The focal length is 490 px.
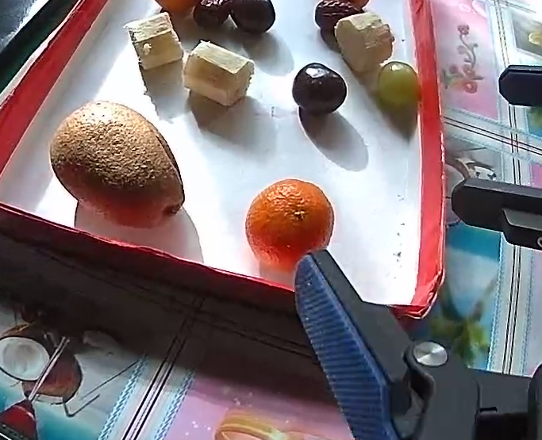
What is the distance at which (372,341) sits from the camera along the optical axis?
91 millimetres

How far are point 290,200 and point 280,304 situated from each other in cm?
4.0

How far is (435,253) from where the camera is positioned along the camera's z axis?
198 millimetres

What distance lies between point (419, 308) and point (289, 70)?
0.521 feet

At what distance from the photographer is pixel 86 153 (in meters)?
0.185

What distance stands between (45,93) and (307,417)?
0.674 feet

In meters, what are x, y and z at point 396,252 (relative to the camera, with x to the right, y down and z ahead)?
(0.059, 0.017, 0.226)

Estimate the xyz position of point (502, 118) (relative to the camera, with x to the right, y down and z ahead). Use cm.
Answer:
(14.9, -5.4, 28.0)

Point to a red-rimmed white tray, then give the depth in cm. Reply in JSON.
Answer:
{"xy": [430, 96], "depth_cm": 24.6}

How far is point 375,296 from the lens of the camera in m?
0.214

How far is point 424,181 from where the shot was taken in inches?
9.02

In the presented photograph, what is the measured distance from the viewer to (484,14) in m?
0.332

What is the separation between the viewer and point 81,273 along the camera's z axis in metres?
0.202

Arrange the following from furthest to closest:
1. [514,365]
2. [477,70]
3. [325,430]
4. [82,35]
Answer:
[477,70] > [82,35] > [514,365] > [325,430]

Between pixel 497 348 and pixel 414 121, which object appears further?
pixel 414 121

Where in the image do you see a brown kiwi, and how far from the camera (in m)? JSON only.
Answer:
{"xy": [114, 162], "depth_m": 0.185}

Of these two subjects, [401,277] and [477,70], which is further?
[477,70]

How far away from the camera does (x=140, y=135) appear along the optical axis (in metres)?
0.192

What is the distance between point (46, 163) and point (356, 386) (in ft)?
0.637
